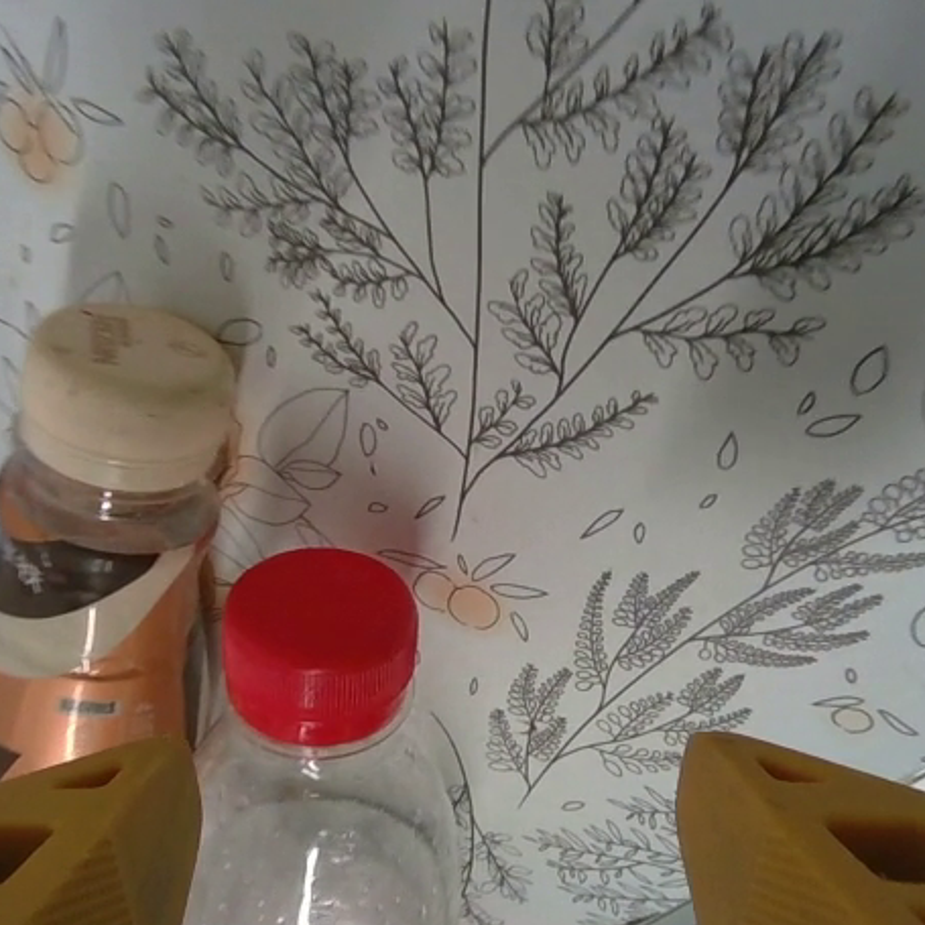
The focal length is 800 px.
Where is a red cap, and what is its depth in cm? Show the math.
Position in the image: (322, 621)
Opposite edges: (321, 549), (321, 745)
Size in the image = 745 - 549 = 196 px
True size ~ 3.1 cm
Distance = focal length * true size / size in the image = 800 * 3.1 / 196 = 12.7 cm
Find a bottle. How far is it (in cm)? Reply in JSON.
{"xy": [326, 873], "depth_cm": 14.0}
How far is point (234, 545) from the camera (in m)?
0.168
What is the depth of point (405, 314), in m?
0.124
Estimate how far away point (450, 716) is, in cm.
17.1
